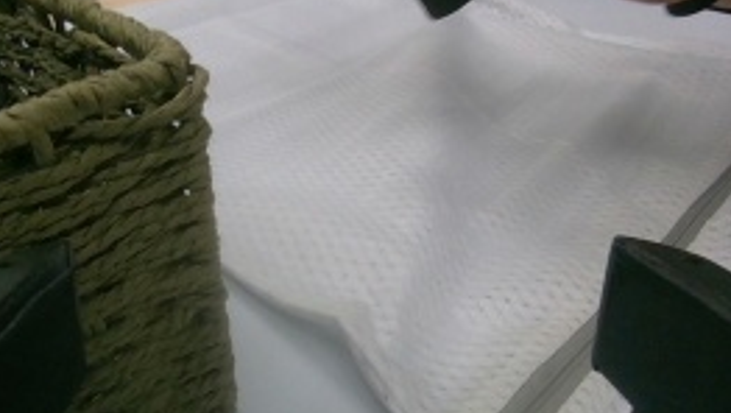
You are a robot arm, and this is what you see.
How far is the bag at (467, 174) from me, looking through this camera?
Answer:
311 mm.
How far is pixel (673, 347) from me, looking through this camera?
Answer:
86 mm.
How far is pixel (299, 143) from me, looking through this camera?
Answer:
328 mm.
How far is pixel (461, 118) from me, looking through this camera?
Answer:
361 mm.
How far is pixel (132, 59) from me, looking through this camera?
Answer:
121 mm.
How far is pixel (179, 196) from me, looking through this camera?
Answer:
128 mm.
